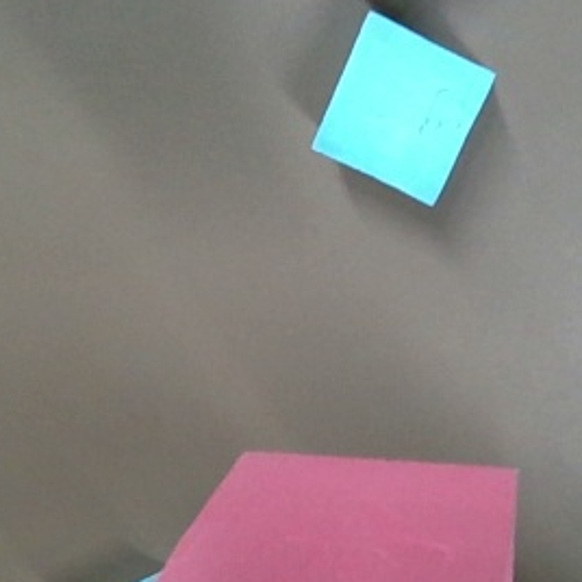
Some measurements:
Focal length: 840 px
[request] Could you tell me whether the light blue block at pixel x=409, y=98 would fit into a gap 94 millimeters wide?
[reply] Yes
